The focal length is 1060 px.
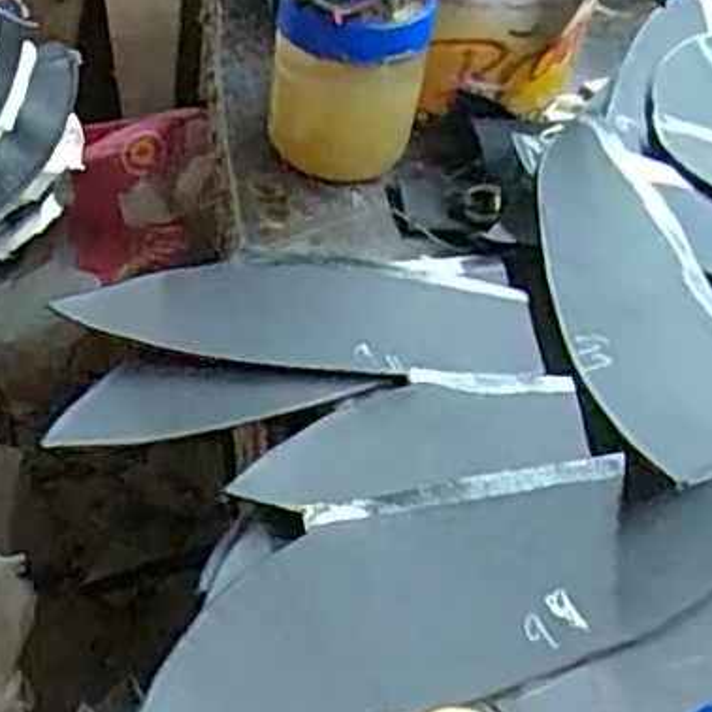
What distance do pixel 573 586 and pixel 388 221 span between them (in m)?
0.237

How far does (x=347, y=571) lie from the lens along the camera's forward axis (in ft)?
1.110

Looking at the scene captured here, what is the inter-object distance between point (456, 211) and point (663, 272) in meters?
0.109

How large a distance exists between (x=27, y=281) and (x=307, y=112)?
0.362m

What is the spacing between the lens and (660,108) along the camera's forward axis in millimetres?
548

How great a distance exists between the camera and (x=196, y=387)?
1.333 ft

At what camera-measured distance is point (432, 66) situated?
1.840ft

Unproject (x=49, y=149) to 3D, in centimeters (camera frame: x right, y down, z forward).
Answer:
(-18.6, -12.5, 62.6)

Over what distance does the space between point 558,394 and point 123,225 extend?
480 mm

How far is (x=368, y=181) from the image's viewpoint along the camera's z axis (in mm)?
552

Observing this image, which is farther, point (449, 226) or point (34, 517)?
point (34, 517)

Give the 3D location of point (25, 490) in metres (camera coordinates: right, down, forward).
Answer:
(-0.223, 0.090, 0.695)

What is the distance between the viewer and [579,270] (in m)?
0.463

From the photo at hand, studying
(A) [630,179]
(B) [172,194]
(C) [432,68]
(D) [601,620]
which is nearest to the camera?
(D) [601,620]

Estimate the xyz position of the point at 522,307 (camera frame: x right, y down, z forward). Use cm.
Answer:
(6.8, -2.0, 45.6)

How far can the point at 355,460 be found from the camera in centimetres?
37.8

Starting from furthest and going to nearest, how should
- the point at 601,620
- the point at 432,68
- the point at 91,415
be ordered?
1. the point at 432,68
2. the point at 91,415
3. the point at 601,620

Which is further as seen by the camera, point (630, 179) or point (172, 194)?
point (172, 194)

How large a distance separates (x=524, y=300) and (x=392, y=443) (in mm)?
109

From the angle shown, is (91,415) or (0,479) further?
(0,479)

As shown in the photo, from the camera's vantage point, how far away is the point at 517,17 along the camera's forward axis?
55.7cm

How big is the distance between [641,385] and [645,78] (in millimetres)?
225

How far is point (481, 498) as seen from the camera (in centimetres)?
36.2
